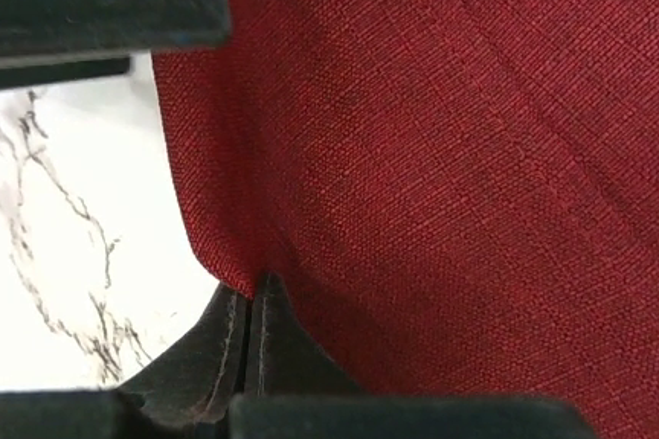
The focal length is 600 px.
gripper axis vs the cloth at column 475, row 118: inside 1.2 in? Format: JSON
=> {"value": false}
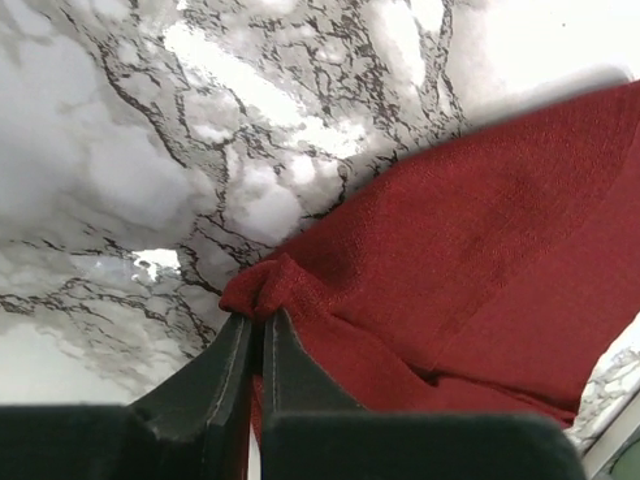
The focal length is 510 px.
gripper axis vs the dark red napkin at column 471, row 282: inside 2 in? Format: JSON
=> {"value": false}
